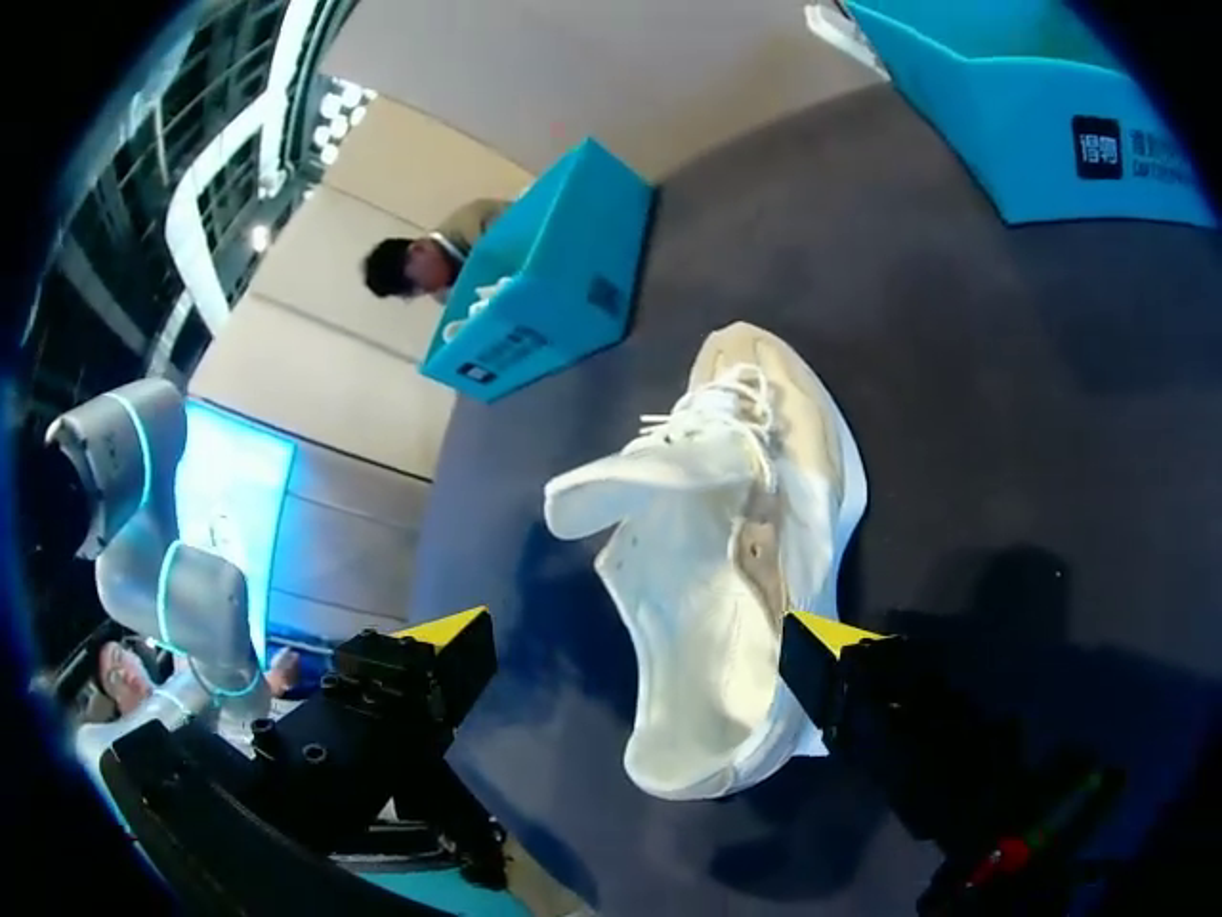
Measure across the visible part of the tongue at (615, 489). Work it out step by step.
Physical span ~ 8.8 cm
Endpoints: (545, 513), (744, 446)
Span in pixels = sqrt((744 - 545)**2 + (513 - 446)**2) = 210 px
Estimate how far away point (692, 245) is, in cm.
40.8
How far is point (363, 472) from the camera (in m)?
1.577
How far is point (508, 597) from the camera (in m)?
0.463
